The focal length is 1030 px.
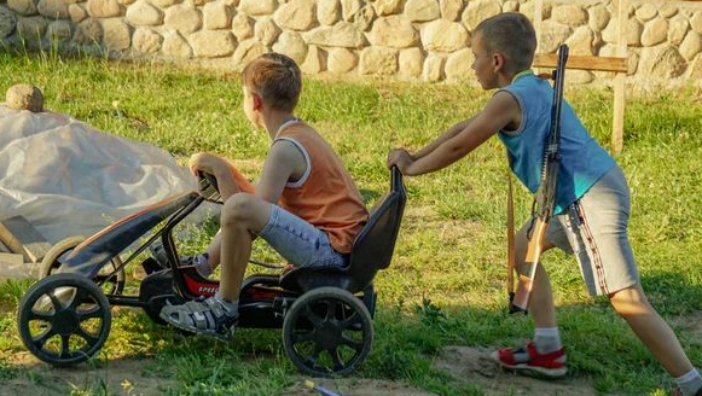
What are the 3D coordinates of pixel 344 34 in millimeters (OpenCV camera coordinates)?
(-58, -1563, 9827)

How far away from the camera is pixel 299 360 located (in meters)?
4.05

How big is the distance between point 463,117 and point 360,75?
52.2 inches

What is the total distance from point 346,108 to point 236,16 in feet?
5.34

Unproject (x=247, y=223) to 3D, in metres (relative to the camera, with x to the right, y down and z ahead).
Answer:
(-0.40, 0.10, 3.93)

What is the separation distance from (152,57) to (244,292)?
236 inches

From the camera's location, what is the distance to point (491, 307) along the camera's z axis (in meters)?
5.32

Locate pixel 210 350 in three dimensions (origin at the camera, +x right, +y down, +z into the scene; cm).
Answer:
(-58, 63, 423)

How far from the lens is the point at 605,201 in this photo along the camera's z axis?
13.2ft

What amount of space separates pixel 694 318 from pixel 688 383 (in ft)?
4.38

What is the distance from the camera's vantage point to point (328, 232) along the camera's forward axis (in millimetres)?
4160

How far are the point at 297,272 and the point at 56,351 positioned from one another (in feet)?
3.35

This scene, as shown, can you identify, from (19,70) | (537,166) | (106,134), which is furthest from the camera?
(19,70)

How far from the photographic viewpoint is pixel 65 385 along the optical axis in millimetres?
3898

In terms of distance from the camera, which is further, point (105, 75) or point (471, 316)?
point (105, 75)

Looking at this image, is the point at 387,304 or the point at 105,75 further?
the point at 105,75

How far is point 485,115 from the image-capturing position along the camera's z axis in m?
3.95

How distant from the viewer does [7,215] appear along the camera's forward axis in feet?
18.8

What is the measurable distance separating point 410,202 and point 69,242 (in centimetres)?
309

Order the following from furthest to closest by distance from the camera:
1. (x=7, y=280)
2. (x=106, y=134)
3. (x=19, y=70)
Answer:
(x=19, y=70) → (x=106, y=134) → (x=7, y=280)

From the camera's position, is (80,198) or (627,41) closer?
(80,198)

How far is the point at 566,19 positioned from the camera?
32.1ft

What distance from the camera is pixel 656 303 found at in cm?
545
